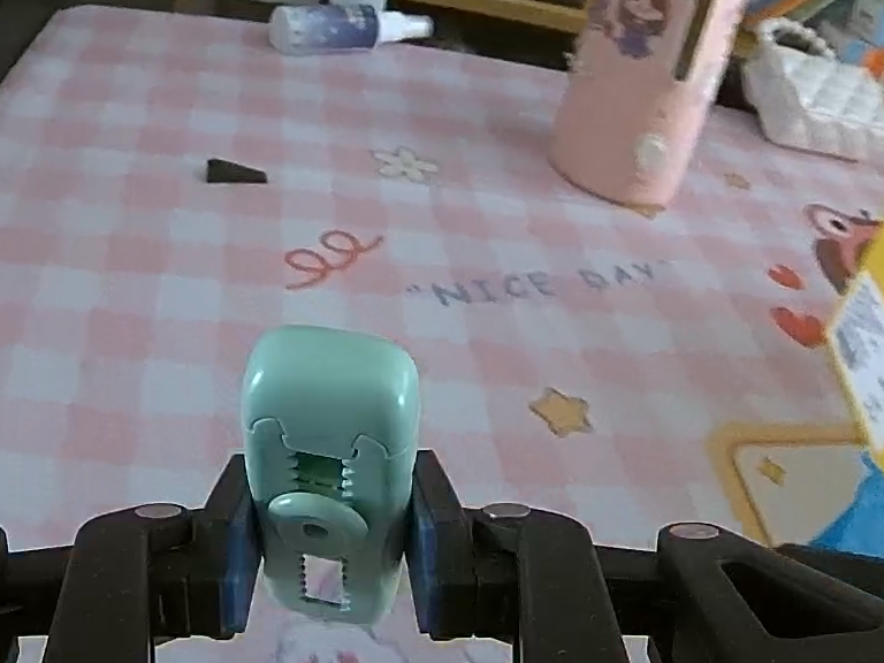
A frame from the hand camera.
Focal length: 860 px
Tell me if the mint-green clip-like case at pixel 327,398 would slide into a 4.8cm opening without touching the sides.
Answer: Yes.
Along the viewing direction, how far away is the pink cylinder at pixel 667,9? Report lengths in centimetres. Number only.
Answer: 41.9
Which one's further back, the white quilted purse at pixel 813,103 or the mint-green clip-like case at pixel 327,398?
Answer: white quilted purse
